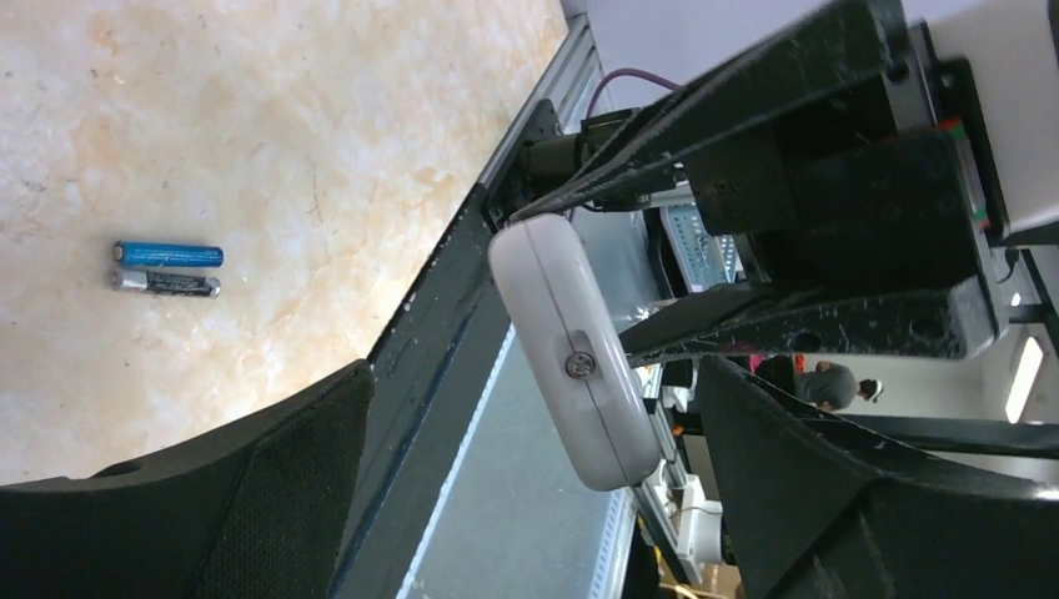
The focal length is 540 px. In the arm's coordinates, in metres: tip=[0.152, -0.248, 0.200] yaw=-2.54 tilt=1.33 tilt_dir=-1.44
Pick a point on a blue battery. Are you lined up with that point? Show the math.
Blue battery: at (134, 252)
Going straight down, the gripper lands at: (162, 376)
Error right in the image ≈ -0.022 m
Error up in the image ≈ 0.051 m
Image right, in the arm's axes = (cos(yaw), sin(yaw)) = (cos(-2.54), sin(-2.54)) = (-0.824, -0.566)
Image up, in the arm's axes = (-sin(yaw), cos(yaw)) = (0.566, -0.824)
Move = error right × image right + error up × image up = -0.022 × (-0.824, -0.566) + 0.051 × (0.566, -0.824) = (0.047, -0.030) m
New position = tip + move = (0.152, -0.248) + (0.047, -0.030) = (0.199, -0.278) m
Distance to move = √(0.047² + (-0.030)²) = 0.056 m
Lined up (within 0.02 m)? 0.056 ≥ 0.02, so no
